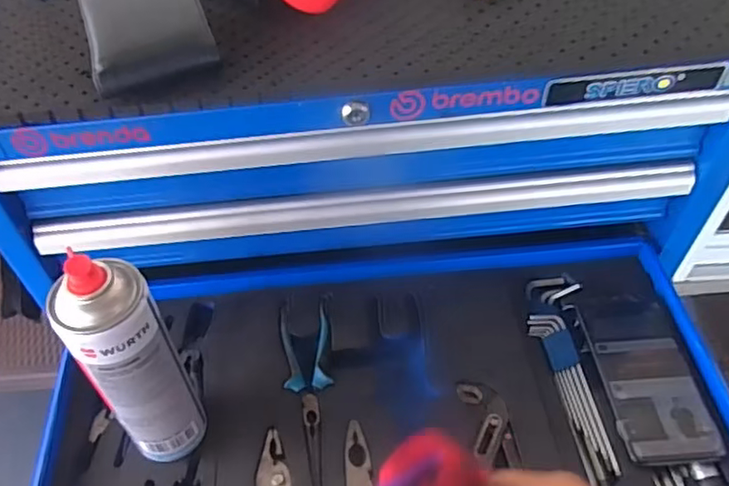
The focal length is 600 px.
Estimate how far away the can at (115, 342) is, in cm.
45.6
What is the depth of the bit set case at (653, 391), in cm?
54.5
